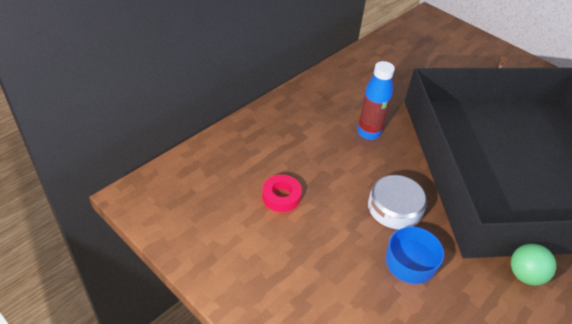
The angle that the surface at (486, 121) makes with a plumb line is 90°.
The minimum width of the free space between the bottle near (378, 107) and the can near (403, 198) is 112 millimetres.
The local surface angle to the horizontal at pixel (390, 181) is 0°.
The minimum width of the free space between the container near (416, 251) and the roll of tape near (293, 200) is 149 millimetres.
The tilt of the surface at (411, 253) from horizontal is 0°.
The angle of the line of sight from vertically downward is 44°.
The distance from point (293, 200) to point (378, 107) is 219 millimetres.
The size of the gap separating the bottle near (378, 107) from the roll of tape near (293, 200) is 172 millimetres.
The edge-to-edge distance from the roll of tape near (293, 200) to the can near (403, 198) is 105 millimetres.
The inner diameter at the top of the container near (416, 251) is 73 millimetres.
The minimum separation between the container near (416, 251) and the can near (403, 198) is 16 millimetres.
